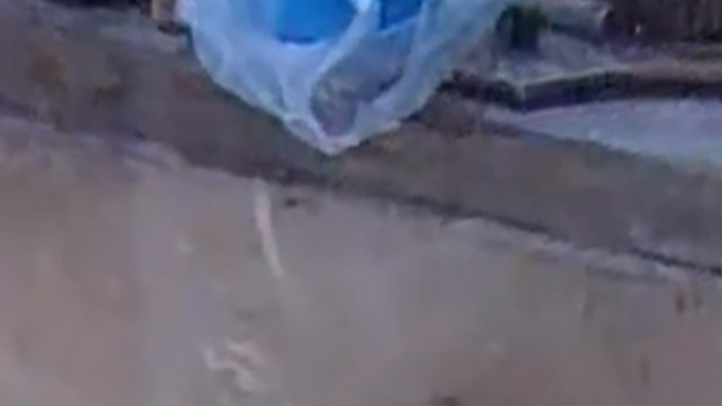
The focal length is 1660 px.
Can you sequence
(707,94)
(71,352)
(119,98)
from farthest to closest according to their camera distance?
(71,352) > (119,98) > (707,94)

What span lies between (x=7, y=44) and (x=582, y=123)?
1.302 ft

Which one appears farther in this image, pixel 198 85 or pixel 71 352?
pixel 71 352

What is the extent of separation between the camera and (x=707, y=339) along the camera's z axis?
3.072 ft

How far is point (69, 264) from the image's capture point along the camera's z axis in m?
1.123

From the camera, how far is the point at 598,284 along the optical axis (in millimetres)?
951

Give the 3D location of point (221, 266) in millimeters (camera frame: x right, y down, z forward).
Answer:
(-88, 40, 1046)

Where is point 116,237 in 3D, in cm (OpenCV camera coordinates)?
(-16.0, 2.2, 108.4)

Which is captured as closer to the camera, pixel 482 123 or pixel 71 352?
pixel 482 123

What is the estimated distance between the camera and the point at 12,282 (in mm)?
1159

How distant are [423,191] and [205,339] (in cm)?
23.8

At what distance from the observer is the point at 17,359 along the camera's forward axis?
3.901 ft

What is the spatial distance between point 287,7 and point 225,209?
16.3 cm

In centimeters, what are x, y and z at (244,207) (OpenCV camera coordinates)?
(-7.0, 0.3, 99.6)

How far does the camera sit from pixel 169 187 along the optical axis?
3.377 feet

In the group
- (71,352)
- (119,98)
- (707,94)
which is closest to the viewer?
(707,94)

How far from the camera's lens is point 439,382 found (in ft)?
3.365

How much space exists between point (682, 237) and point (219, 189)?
0.275 metres

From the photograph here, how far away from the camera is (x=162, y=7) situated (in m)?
0.941

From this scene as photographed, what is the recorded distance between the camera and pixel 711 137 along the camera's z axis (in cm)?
90.2

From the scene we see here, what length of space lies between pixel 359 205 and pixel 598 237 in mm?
136

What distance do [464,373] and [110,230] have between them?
0.252 metres

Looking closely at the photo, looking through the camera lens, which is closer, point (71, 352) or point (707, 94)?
point (707, 94)
